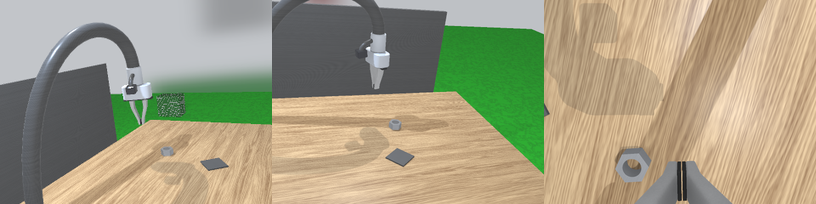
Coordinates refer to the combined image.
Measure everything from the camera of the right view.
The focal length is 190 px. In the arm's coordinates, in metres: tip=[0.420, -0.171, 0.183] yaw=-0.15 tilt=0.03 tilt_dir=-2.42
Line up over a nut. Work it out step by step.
Nut: at (629, 171)
Going straight down, the gripper lands at: (682, 124)
Offset right in the image ≈ -0.073 m
Offset up in the image ≈ -0.063 m
Image right, in the arm's axes = (cos(yaw), sin(yaw)) = (cos(-0.15), sin(-0.15)) = (0.989, -0.149)
Image up, in the arm's axes = (-sin(yaw), cos(yaw)) = (0.149, 0.989)
Move = offset right · image right + offset up · image up = -0.073 · (0.989, -0.149) + (-0.063) · (0.149, 0.989) = (-0.082, -0.051) m
Goal = tip + move = (0.420, -0.171) + (-0.082, -0.051) = (0.338, -0.222) m
Length of the move = √((-0.082)² + (-0.051)²) = 0.097 m
Lined up already (within 0.02 m)? 0.097 ≥ 0.02, so no
